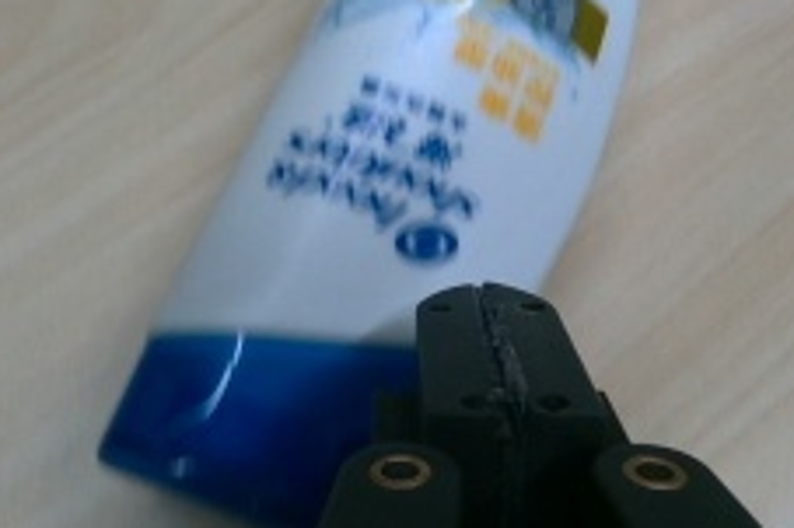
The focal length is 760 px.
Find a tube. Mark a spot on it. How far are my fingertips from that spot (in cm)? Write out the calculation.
Where the fingertips would meet: at (477, 348), depth ≈ 11.4 cm
Tube: at (421, 162), depth ≈ 13.4 cm
Ahead = object depth - fingertip depth = 13.4 - 11.4 = 2.0 cm
Right of the fingertips ≈ -0.8 cm
Down from the fingertips ≈ -3.1 cm
Total distance = sqrt(ahead^2 + right^2 + down^2) = sqrt(2.0^2 + (-0.8)^2 + (-3.1)^2) = 3.8 cm
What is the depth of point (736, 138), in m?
0.173
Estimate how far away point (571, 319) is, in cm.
15.3
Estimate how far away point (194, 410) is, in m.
0.124
